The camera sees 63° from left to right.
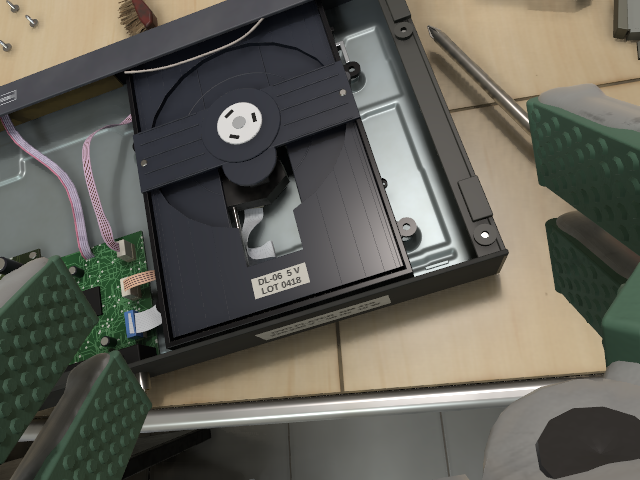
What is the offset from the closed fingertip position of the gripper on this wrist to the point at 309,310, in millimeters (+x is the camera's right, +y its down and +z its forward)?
(-4, 26, 121)

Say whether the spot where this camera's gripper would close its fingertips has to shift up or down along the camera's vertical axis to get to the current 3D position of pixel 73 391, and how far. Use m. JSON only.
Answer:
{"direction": "down", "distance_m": 0.029}

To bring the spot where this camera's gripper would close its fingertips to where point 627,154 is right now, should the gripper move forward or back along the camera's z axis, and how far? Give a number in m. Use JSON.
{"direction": "back", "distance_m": 0.051}

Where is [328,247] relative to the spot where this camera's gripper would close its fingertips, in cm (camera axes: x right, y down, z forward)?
(0.6, -0.4, 14.0)

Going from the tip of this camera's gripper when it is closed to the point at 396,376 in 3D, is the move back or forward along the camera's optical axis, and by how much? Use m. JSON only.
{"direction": "forward", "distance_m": 0.142}

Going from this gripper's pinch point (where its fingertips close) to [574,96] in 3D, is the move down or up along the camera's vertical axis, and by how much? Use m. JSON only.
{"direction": "up", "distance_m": 0.036}

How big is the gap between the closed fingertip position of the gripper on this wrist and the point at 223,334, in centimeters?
15.4

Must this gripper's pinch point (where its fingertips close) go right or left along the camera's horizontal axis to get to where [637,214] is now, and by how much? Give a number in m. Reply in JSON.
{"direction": "right", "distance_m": 0.051}

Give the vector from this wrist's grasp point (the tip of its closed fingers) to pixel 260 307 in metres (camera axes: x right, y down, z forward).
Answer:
(-0.029, 0.027, 0.138)

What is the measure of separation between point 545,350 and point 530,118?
0.599 feet

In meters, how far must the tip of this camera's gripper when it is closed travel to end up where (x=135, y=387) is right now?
0.059

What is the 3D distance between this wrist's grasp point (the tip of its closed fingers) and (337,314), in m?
0.140

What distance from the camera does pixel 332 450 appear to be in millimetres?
1116

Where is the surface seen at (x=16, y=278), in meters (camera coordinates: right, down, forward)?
(-0.067, 0.009, 0.115)

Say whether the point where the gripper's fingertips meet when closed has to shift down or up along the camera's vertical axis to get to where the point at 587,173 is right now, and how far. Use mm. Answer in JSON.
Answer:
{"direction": "up", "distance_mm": 20}

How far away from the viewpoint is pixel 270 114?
294 mm

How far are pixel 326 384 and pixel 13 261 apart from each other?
204 millimetres

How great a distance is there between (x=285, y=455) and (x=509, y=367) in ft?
3.208

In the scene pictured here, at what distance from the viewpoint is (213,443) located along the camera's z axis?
1.173 m

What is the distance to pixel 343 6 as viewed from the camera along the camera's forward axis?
343 millimetres
